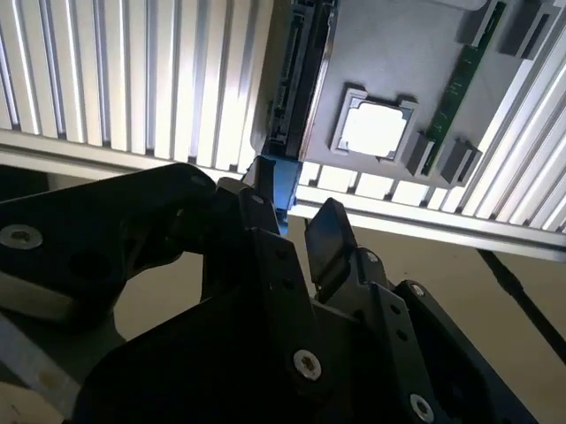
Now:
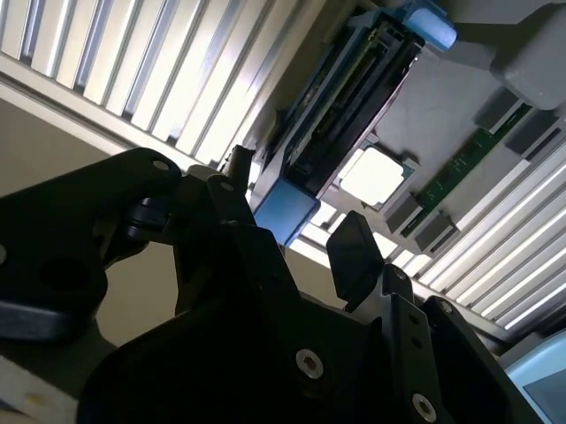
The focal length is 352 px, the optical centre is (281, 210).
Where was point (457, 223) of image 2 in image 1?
[479, 145]
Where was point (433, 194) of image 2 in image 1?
[440, 126]
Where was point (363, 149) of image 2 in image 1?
[357, 107]
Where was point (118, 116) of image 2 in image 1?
[143, 154]
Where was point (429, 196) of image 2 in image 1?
[437, 129]
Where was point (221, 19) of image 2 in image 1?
[195, 44]
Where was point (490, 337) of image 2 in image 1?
[563, 249]
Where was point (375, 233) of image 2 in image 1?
[400, 182]
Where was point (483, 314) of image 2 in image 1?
[544, 227]
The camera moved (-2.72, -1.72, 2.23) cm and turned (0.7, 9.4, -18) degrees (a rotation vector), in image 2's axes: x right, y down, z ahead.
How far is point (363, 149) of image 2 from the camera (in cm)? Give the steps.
Match in image 1: (357, 107)
Lens distortion: small
With the camera's turn undone = (357, 107) rotated by (-0.7, -9.4, 18) degrees = (325, 133)
Parallax in x = 325 - 363 = -38 px
Pixels from centre = 325 - 281 = 44 px
Depth = (focal length * move right - pixels from centre * move ahead) / parallax = (352 * (-2.72) - 44 * 2.23) / (-38) = (-957.44 - 98.12) / (-38) = -1055.56 / (-38) = 27.8 cm
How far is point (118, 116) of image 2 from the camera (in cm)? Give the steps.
Match in image 1: (143, 154)
Lens distortion: small
With the camera's turn undone = (143, 154) rotated by (-0.7, -9.4, 18) degrees = (99, 102)
Parallax in x = 99 - 118 = -19 px
Pixels from centre = 99 - 281 = -182 px
Depth = (focal length * move right - pixels from centre * move ahead) / parallax = (352 * (-2.72) - (-182) * 2.23) / (-19) = (-957.44 - (-405.86)) / (-19) = -551.58 / (-19) = 29.0 cm
